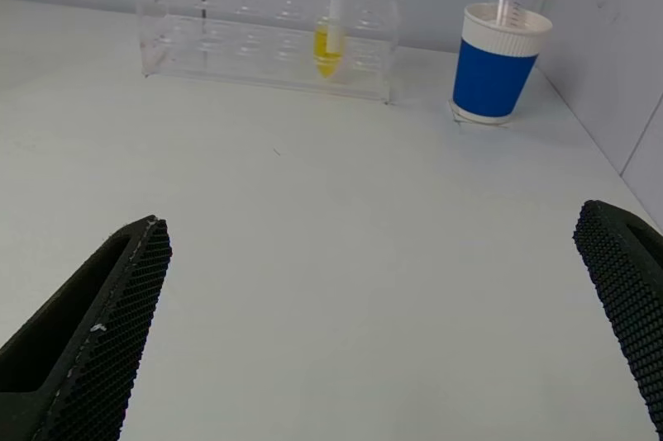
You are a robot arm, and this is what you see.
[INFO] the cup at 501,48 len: 4 inches.
